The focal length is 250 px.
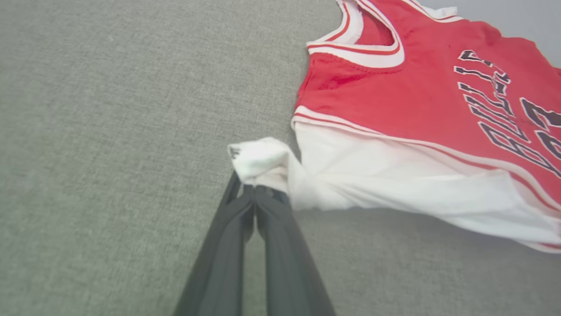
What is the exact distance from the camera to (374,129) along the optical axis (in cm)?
19.0

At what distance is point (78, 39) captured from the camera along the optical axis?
171mm

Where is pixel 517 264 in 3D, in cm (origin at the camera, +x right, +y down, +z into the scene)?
(15.4, 6.9, 16.9)

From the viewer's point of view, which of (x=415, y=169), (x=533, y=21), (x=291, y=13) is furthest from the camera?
(x=533, y=21)

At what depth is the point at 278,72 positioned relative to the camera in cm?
19.7

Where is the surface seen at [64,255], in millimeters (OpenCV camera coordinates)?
(-98, 44, 109)

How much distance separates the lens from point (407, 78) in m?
0.238

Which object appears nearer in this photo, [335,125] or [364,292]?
[364,292]

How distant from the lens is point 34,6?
18.1 cm

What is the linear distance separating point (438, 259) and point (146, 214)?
0.167 meters

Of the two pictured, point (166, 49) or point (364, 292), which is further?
point (166, 49)

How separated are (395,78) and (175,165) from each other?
0.204 metres

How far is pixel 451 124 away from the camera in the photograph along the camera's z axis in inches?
8.55

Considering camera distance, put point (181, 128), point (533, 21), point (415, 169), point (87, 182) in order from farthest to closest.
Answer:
1. point (533, 21)
2. point (415, 169)
3. point (181, 128)
4. point (87, 182)

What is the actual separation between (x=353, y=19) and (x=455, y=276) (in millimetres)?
247

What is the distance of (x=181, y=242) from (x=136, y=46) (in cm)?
14.9

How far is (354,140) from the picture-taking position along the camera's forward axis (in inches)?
7.06

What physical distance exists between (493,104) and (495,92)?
2.5 cm

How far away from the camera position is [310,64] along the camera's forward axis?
0.681 feet

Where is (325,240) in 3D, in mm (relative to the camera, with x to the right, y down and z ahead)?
(24, 45, 143)

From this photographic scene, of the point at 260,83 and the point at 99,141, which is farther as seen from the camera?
the point at 260,83

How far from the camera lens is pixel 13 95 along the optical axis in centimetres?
13.9

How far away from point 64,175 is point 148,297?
7.7 centimetres
